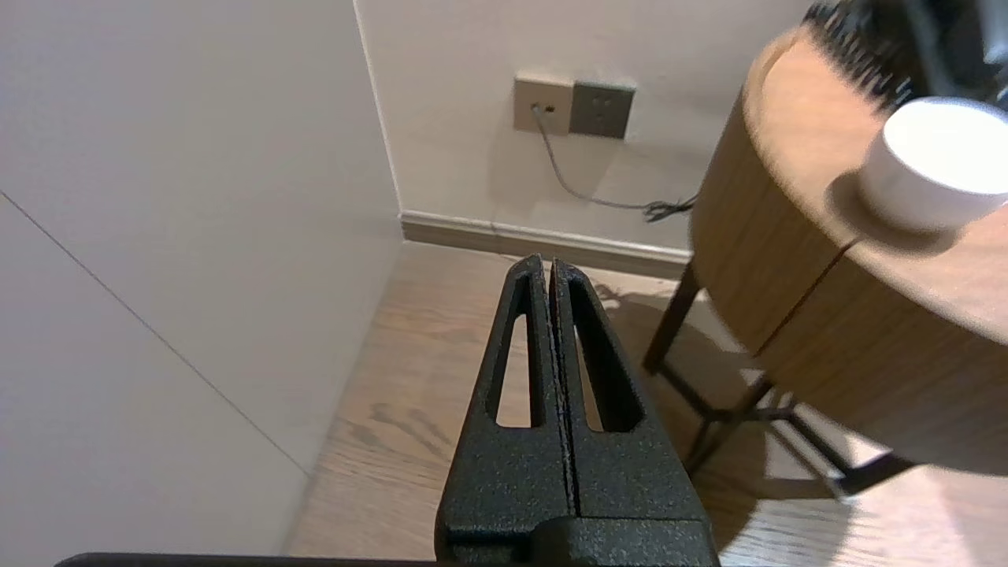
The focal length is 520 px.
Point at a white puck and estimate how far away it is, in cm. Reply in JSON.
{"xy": [932, 161], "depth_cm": 29.5}
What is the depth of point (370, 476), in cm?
78.5
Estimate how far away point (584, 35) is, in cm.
66.4
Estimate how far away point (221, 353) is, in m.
0.54
